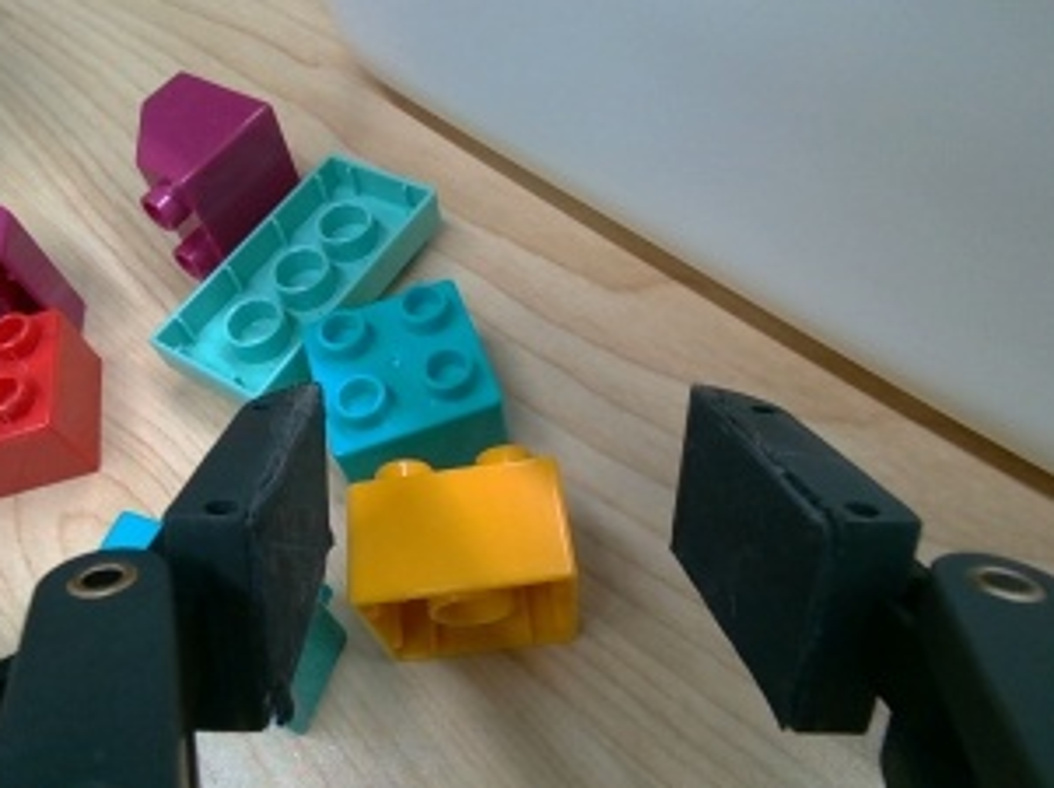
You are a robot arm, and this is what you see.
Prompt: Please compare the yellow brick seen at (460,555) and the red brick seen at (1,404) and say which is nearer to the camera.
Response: the yellow brick

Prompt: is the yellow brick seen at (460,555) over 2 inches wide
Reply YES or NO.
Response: NO

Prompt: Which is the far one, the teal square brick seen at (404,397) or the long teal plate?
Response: the long teal plate

